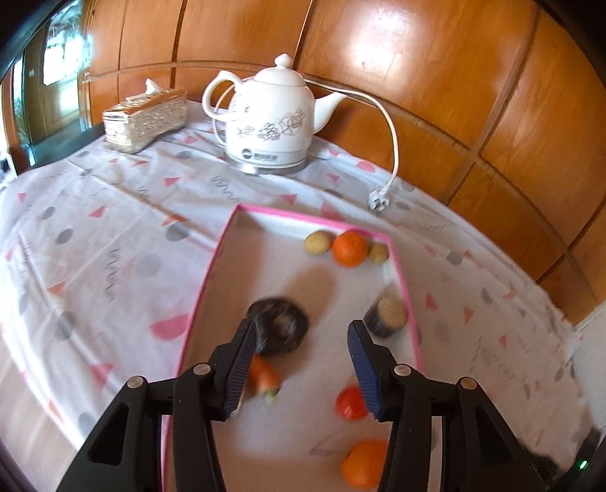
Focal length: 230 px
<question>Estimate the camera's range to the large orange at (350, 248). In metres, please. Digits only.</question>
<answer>0.239</answer>
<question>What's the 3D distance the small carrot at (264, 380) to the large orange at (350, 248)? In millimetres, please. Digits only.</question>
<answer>155</answer>
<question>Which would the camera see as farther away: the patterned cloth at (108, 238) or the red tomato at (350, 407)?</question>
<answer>patterned cloth</answer>
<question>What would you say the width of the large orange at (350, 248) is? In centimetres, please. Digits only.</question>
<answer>3.8</answer>
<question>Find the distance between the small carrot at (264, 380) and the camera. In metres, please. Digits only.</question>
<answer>0.144</answer>
